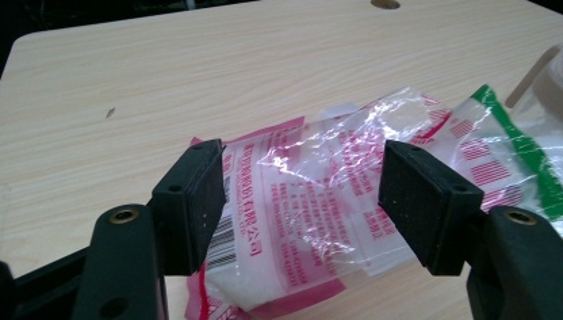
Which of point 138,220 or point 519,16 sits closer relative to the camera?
point 138,220

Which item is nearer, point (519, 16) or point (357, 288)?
point (357, 288)

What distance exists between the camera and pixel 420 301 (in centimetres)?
18.5

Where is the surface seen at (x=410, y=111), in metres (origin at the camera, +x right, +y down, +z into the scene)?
(0.077, -0.029, 0.174)

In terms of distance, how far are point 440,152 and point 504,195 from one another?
3.2 cm

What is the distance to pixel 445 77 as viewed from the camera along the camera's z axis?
1.153 ft

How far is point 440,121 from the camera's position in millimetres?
161

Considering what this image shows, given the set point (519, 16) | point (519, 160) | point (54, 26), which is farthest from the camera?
point (54, 26)

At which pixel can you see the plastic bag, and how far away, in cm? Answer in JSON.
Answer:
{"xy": [314, 202], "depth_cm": 15.3}

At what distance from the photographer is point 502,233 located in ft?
0.201

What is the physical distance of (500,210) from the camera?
0.067 m

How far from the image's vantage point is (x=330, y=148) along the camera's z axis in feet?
0.557

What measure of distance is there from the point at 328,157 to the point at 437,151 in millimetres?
56

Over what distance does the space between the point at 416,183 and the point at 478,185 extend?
6.8 cm

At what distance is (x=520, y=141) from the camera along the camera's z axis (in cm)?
13.8

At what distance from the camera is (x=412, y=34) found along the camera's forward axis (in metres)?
0.425

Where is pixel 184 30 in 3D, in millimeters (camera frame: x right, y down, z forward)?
(-136, -182, 414)

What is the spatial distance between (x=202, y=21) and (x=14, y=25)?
1.136 meters
